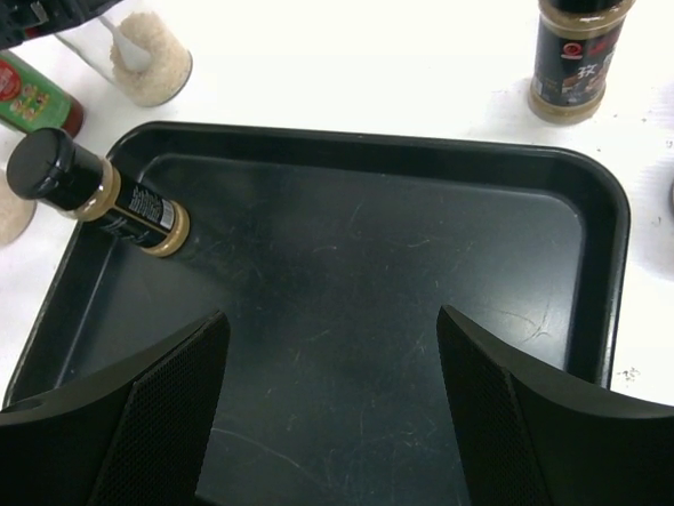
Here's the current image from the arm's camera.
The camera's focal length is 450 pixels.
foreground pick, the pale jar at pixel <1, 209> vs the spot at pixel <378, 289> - the spot at pixel <378, 289>
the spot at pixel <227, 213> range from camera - 0.31 meters
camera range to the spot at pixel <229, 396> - 0.27 meters
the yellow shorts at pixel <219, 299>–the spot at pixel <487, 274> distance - not in this picture
